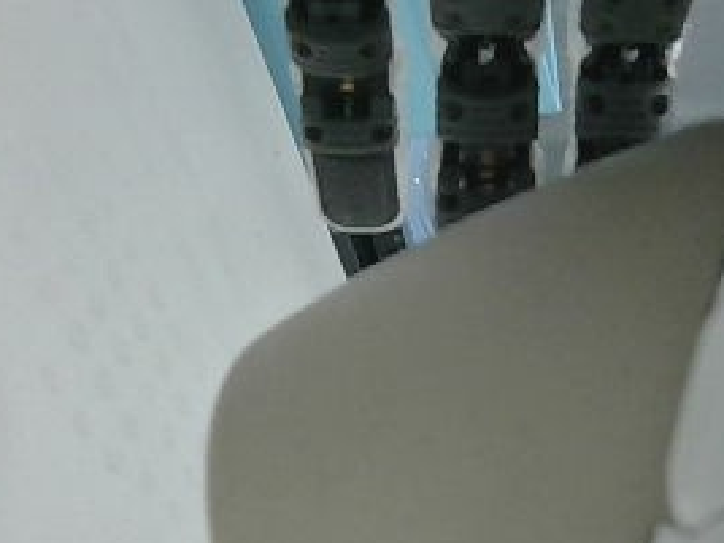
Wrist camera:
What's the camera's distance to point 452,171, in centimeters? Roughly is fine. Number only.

20

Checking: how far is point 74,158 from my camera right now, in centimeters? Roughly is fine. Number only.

37

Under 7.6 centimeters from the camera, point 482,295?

no

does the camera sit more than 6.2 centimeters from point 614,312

yes

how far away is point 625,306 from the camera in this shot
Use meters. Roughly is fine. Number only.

0.11

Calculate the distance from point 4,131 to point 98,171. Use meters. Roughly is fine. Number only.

0.05

